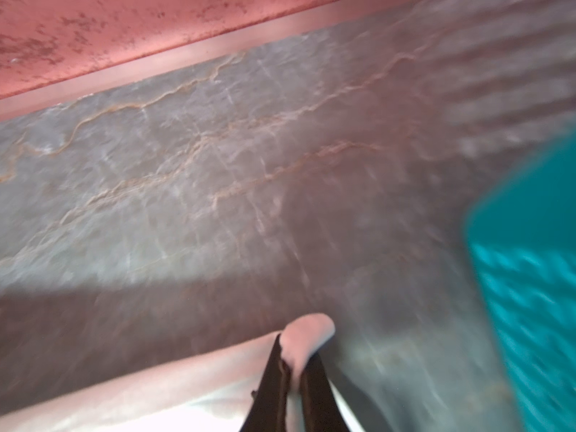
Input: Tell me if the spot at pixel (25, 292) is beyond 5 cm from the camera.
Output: Yes
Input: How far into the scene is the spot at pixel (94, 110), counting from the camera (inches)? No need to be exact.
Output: Roughly 5 in.
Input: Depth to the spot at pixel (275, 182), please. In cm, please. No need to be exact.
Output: 12 cm or so.
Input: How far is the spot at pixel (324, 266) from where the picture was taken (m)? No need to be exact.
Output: It's 0.12 m away.
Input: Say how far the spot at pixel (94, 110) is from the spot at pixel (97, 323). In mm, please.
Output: The distance is about 107 mm.
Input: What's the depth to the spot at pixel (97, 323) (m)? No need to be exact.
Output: Close to 0.12 m.
